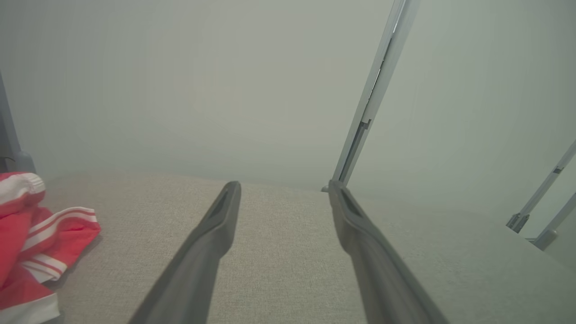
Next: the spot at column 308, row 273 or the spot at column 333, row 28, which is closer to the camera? the spot at column 308, row 273
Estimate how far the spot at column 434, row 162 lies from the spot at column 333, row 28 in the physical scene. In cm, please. 62.0 centimeters
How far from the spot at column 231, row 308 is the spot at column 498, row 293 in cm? 39.0 centimeters
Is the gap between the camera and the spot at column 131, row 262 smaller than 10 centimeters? no
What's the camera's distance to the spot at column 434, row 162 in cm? 84.5 centimeters
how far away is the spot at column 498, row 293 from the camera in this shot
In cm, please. 31.6 centimeters
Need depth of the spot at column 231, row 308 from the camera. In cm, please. 22.1 centimeters
